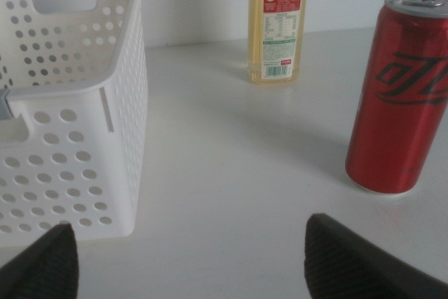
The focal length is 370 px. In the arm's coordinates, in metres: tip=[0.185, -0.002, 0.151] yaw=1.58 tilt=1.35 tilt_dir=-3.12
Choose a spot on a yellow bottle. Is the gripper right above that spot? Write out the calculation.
Yellow bottle: pixel (275, 15)
Spot straight below the gripper: below the image
Error right in the image ≈ 0.098 m
Error up in the image ≈ 0.333 m
Image right, in the arm's axes = (cos(yaw), sin(yaw)) = (cos(1.58), sin(1.58)) = (-0.009, 1.000)
Image up, in the arm's axes = (-sin(yaw), cos(yaw)) = (-1.000, -0.009)
Move = error right * image right + error up * image up = 0.098 * (-0.009, 1.000) + 0.333 * (-1.000, -0.009) = (-0.334, 0.095) m
Target = tip + move = (0.185, -0.002) + (-0.334, 0.095) = (-0.149, 0.093) m
Length of the move = sqrt((-0.334)^2 + 0.095^2) = 0.347 m
Lined up (within 0.02 m)? 0.347 >= 0.02, so no
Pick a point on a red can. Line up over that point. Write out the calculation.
Red can: pixel (404, 95)
Spot straight below the gripper: below the image
Error right in the image ≈ 0.142 m
Error up in the image ≈ 0.143 m
Image right, in the arm's axes = (cos(yaw), sin(yaw)) = (cos(1.58), sin(1.58)) = (-0.009, 1.000)
Image up, in the arm's axes = (-sin(yaw), cos(yaw)) = (-1.000, -0.009)
Move = error right * image right + error up * image up = 0.142 * (-0.009, 1.000) + 0.143 * (-1.000, -0.009) = (-0.144, 0.141) m
Target = tip + move = (0.185, -0.002) + (-0.144, 0.141) = (0.041, 0.139) m
Length of the move = sqrt((-0.144)^2 + 0.141^2) = 0.202 m
Lined up to begin with (within 0.02 m)? 0.202 >= 0.02, so no
